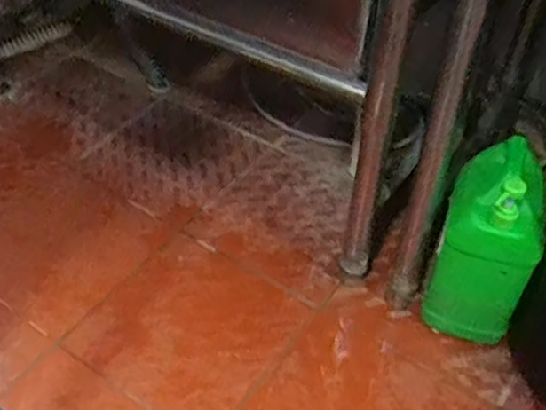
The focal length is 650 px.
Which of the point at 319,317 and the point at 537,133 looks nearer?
the point at 319,317

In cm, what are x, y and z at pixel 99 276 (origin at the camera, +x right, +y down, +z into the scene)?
(-30.1, 12.4, 111.6)

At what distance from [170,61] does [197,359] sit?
2.287ft

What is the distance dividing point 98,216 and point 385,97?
0.620 m

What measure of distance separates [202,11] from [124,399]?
604 millimetres

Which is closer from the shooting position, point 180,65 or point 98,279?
point 98,279

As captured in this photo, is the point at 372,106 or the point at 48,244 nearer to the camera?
the point at 372,106

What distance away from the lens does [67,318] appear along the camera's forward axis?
1052mm

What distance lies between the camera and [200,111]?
4.731ft

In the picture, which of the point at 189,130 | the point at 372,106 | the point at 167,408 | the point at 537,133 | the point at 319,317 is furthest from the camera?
the point at 189,130

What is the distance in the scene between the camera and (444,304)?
100.6 cm

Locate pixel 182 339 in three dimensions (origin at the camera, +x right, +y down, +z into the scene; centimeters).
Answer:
(-14.6, 21.7, 103.9)

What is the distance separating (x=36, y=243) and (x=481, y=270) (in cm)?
76.1

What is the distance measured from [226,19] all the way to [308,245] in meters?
0.421

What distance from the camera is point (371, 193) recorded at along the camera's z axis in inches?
38.70

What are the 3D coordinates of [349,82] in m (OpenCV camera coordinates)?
(0.099, -0.159, 0.851)

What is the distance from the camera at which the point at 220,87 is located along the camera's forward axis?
140.2 centimetres

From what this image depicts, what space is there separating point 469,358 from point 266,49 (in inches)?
21.97

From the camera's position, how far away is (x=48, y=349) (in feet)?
3.306

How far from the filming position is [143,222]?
3.917 feet

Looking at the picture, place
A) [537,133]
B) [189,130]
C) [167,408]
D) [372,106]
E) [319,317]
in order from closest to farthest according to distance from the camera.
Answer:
1. [372,106]
2. [167,408]
3. [319,317]
4. [537,133]
5. [189,130]

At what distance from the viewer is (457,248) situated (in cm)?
92.1

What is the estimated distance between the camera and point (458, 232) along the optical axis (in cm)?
89.6
